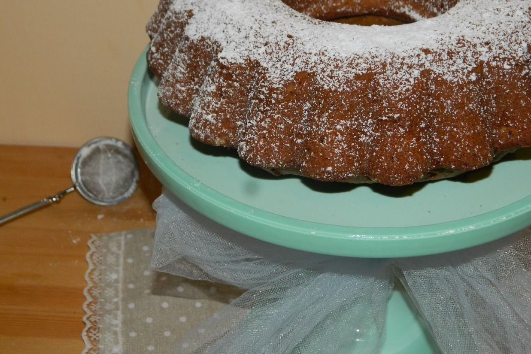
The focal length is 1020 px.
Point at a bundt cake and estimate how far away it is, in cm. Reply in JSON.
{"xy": [372, 77], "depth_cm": 51.0}
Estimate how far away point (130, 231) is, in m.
0.712
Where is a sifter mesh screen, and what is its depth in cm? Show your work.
Position in the image: (105, 171)
Edges: (98, 138), (112, 204)
Size in the image = √((112 − 98)² + (204 − 138)²) = 67 px
True size ≈ 4.9 cm
Distance = focal length × true size ÷ size in the image = 1020 × 4.9 ÷ 67 = 74.6 cm
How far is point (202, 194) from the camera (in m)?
0.521
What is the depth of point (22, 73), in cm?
77.5
